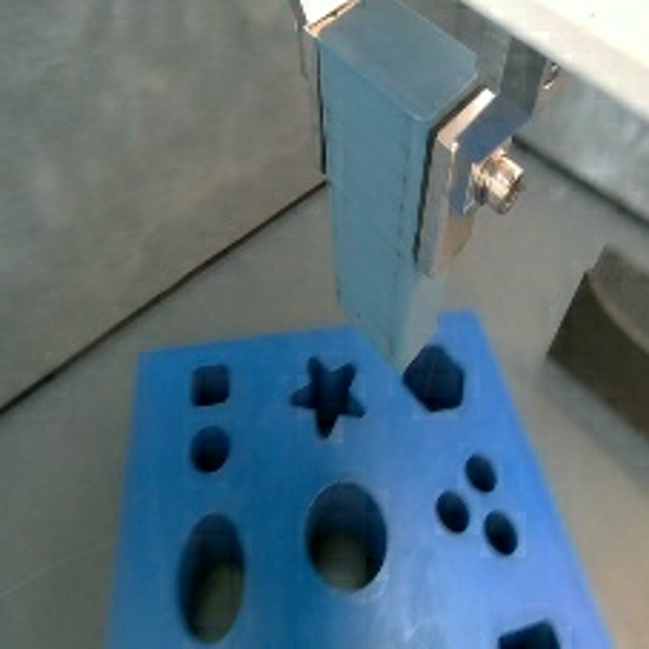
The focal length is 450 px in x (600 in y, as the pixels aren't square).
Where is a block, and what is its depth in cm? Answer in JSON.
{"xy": [287, 490], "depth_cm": 23.9}
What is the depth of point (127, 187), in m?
0.350
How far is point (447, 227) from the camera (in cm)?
12.4
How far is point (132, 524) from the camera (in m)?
0.220
